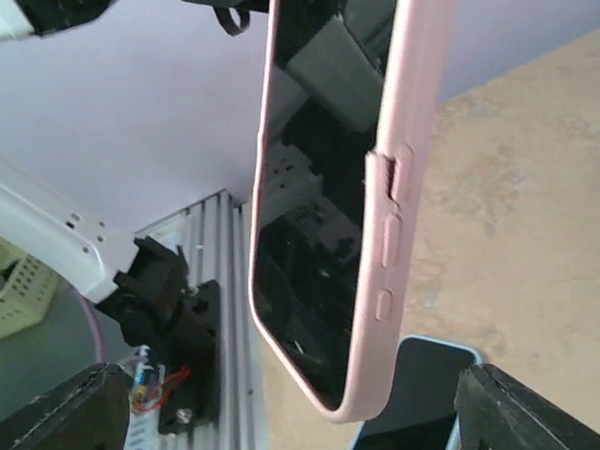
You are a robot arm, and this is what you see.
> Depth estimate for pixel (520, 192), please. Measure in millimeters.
521 millimeters
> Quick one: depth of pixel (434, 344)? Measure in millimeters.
426 millimeters
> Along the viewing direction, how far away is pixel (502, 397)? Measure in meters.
0.076 meters
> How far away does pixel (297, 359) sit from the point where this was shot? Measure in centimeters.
13.4 centimeters
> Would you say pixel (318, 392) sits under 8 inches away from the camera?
yep
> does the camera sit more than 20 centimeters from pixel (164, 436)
yep
